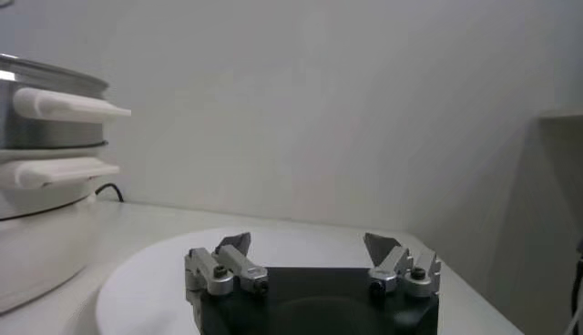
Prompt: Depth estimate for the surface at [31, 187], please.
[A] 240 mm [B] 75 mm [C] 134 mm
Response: A

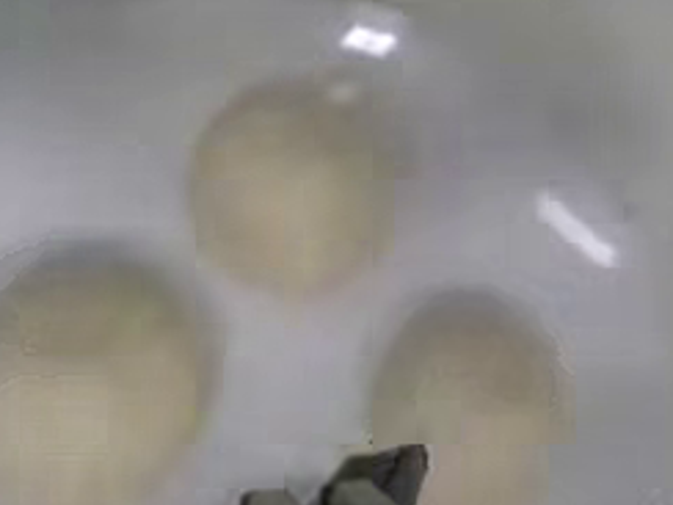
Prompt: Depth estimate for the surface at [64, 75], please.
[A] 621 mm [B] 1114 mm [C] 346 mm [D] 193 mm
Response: C

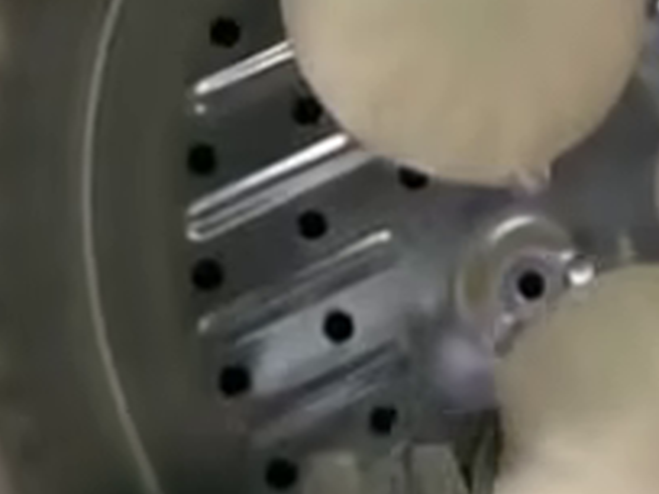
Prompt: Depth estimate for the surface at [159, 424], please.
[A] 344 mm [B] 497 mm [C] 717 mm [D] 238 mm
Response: D

